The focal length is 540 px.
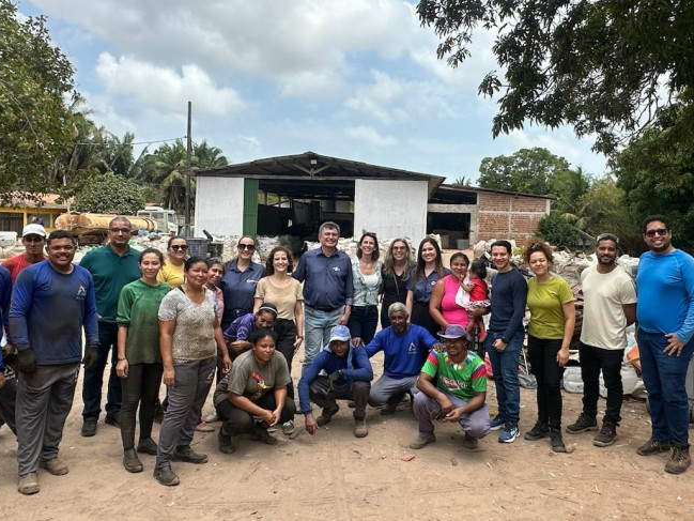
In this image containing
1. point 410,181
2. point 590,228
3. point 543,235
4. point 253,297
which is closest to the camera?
point 253,297

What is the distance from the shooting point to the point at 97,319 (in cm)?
417

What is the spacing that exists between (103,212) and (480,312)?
29500 millimetres

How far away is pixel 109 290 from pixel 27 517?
171 centimetres

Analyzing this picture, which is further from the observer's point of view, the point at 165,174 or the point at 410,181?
the point at 165,174

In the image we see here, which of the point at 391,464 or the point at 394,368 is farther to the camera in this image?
the point at 394,368

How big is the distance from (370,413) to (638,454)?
2207 millimetres

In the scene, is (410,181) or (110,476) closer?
(110,476)

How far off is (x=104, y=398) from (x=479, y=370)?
3.76 m

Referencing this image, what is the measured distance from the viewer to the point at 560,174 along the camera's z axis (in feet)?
151

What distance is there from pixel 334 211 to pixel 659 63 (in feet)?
73.9

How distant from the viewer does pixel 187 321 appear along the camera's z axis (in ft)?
11.8

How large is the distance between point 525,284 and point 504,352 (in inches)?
23.1

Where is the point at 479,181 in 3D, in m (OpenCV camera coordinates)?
(12.69, -7.59, 52.44)

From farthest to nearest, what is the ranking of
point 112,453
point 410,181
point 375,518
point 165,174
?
point 165,174 → point 410,181 → point 112,453 → point 375,518

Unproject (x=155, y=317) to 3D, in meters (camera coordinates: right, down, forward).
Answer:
(-1.34, 0.40, 3.73)

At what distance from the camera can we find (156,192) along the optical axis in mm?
41453

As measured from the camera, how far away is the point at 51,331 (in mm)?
3470

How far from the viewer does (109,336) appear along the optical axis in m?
4.31

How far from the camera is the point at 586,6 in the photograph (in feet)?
23.9

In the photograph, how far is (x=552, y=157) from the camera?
52.6 m

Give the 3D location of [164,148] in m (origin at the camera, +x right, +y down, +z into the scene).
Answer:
(-14.95, -9.16, 43.61)

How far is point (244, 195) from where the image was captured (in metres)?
18.5
